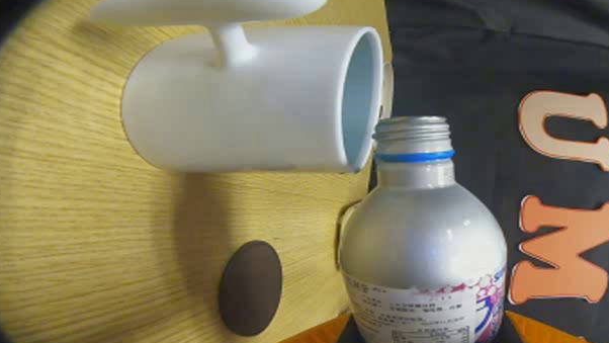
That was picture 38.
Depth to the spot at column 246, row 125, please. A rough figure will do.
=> Around 107 mm.
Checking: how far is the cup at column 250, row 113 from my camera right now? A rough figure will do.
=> It's roughly 104 mm from the lens.
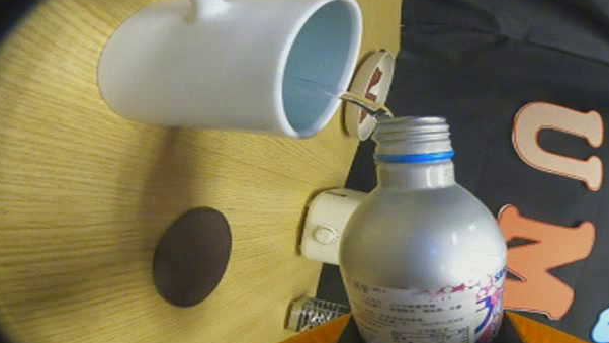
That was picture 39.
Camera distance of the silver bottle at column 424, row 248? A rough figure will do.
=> It's 91 mm away.
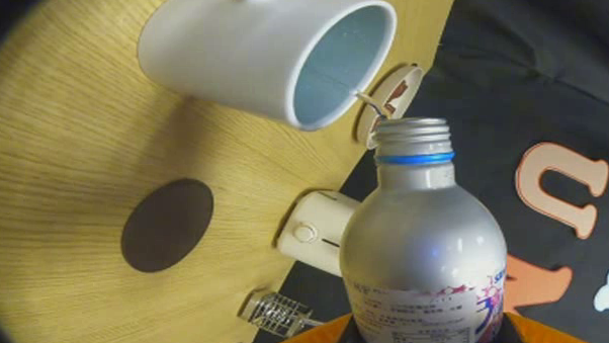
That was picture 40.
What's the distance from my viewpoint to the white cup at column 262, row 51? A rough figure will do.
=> About 104 mm from the camera.
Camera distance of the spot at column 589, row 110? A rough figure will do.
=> It's roughly 678 mm from the lens.
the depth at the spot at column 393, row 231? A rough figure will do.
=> I'd say 98 mm.
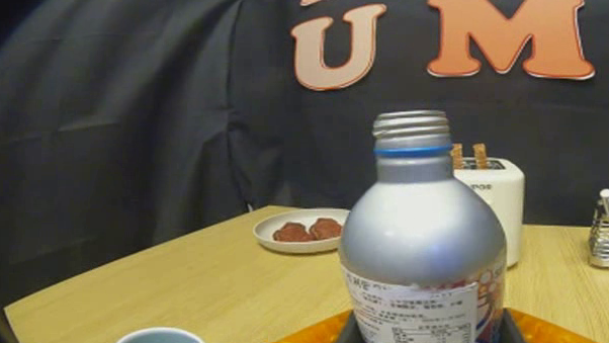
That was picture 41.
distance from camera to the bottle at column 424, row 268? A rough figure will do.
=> About 92 mm.
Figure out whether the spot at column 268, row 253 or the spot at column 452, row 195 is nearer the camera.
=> The spot at column 452, row 195 is in front.
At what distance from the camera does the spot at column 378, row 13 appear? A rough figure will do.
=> 787 mm.
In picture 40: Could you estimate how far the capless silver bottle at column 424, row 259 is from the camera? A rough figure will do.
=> Approximately 90 mm.
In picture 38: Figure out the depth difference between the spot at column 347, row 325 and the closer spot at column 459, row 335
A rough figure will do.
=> The spot at column 347, row 325 sits 35 mm further back.
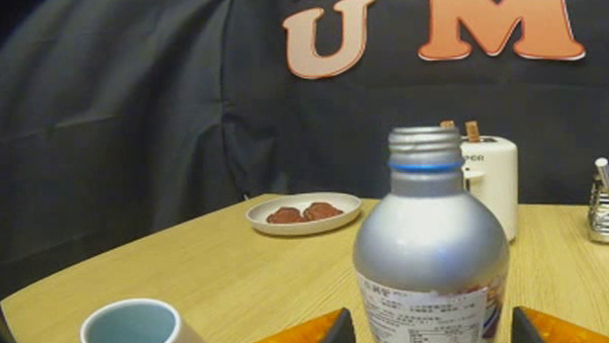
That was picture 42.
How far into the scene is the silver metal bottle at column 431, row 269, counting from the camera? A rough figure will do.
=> Somewhere near 113 mm.
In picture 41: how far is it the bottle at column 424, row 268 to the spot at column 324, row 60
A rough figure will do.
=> About 905 mm, straight-line.
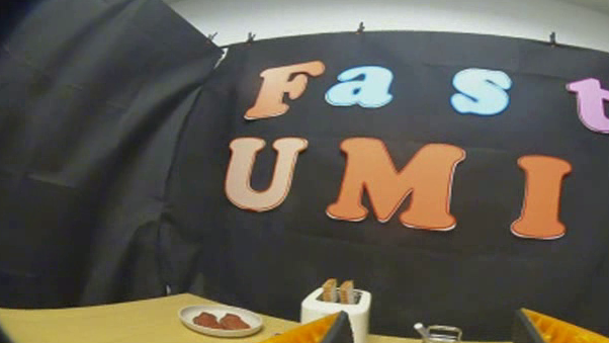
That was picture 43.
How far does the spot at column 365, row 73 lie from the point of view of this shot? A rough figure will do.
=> Around 1116 mm.
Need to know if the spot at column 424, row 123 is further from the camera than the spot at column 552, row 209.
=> yes
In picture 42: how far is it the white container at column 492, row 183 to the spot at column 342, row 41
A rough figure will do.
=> Roughly 685 mm.
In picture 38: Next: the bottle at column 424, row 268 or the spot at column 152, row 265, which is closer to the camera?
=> The bottle at column 424, row 268 is nearer.
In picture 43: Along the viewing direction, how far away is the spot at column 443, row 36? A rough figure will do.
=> Approximately 1058 mm.
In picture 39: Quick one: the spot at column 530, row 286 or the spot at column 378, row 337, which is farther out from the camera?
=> The spot at column 530, row 286.
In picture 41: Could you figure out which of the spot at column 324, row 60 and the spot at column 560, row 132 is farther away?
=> That would be the spot at column 324, row 60.
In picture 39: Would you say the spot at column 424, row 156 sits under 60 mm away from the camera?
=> no
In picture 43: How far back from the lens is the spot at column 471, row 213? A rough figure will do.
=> Somewhere near 837 mm.
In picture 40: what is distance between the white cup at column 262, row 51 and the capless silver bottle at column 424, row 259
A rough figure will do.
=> It comes to 92 mm.
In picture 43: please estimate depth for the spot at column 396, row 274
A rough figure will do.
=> It's roughly 874 mm from the lens.
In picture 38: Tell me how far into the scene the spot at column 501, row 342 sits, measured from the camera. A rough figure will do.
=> Approximately 102 mm.
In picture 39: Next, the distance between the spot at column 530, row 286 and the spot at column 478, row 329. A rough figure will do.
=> I'd say 792 mm.
